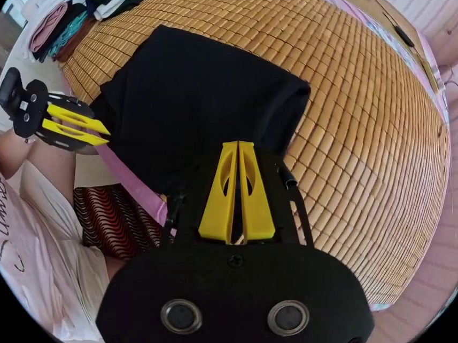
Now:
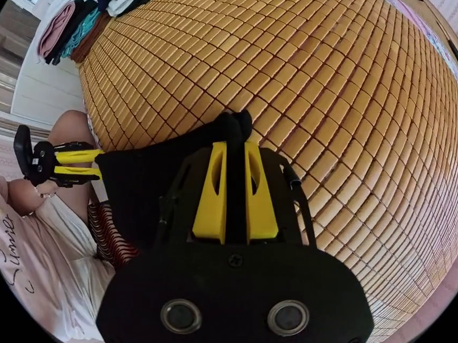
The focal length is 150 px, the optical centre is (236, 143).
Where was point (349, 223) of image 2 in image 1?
[305, 150]
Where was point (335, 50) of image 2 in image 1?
[278, 40]
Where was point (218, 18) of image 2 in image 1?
[194, 22]
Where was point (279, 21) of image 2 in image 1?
[239, 23]
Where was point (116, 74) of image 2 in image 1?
[107, 65]
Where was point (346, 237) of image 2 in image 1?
[306, 163]
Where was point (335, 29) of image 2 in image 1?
[280, 26]
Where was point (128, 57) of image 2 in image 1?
[118, 51]
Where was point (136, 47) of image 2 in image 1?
[125, 44]
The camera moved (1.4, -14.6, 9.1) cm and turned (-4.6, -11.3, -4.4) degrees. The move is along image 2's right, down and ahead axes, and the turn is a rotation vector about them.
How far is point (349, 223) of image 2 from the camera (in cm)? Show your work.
In image 1: (305, 150)
Lens distortion: too large to triangulate
Depth by eye ≈ 21.2 cm
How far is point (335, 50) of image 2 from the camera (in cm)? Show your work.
In image 1: (278, 40)
Lens distortion: too large to triangulate
Depth by eye ≈ 26.5 cm
